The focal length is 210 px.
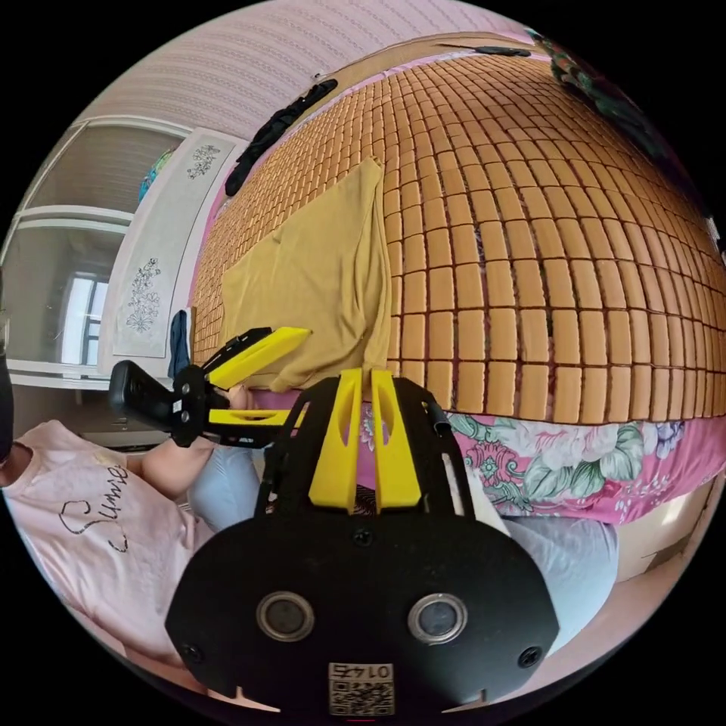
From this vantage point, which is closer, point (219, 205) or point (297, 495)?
point (297, 495)

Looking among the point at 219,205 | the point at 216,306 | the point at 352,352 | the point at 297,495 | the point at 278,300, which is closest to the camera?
the point at 297,495

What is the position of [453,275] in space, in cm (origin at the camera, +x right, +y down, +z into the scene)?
(7.0, -7.4, 14.6)

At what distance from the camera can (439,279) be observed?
0.151 meters

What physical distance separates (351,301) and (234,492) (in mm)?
416

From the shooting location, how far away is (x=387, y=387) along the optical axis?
0.338 feet

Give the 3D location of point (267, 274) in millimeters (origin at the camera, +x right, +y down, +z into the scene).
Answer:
(-156, -158, 305)

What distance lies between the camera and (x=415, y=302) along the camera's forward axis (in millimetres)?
163

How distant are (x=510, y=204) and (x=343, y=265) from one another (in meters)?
0.166

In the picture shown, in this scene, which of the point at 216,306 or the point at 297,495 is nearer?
the point at 297,495

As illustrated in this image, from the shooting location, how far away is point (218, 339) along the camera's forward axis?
436mm

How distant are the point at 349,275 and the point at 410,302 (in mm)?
70

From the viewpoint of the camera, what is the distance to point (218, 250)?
579 millimetres

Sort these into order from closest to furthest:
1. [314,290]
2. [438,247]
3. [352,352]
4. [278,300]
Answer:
[438,247] < [352,352] < [314,290] < [278,300]

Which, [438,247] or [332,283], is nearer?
[438,247]

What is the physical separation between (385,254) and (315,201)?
17.8cm

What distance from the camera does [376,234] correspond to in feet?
0.591

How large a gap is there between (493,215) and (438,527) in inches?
7.93

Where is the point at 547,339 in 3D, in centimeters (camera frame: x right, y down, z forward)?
(12.1, -2.1, 10.7)

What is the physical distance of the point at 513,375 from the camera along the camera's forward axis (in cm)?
12.1

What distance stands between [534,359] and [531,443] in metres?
0.056

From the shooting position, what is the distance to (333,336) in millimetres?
206

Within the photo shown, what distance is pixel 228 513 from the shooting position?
295 mm
